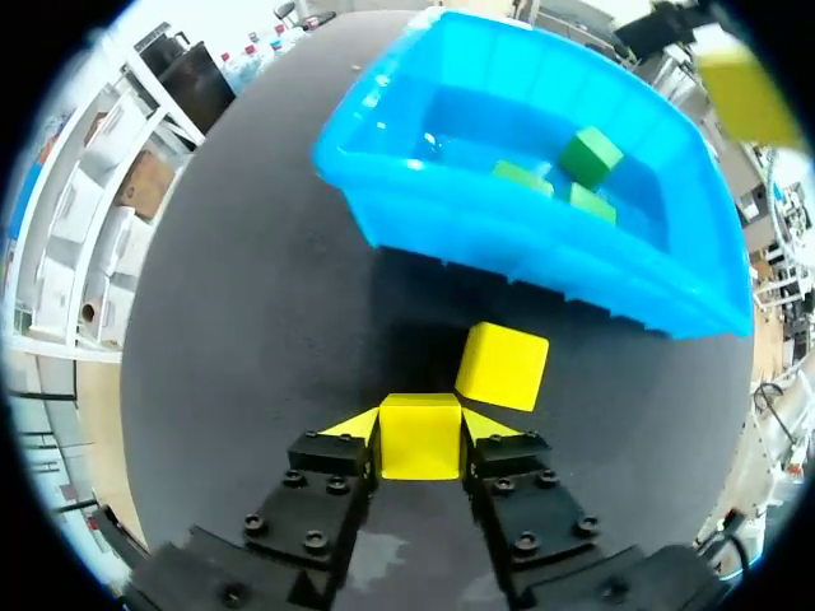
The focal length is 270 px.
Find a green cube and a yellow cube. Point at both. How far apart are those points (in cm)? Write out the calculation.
Green cube: pixel (590, 155), depth ≈ 11.4 cm
Yellow cube: pixel (504, 359), depth ≈ 10.0 cm
Offset across the image ≈ 12.8 cm
Depth offset = 11.4 - 10.0 = 1.4 cm
Straight-line distance = √(offset across the image² + depth offset²) = √(12.8² + 1.4²) = 12.9 cm
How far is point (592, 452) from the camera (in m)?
0.120
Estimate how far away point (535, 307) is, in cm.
13.4
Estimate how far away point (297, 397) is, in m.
0.126
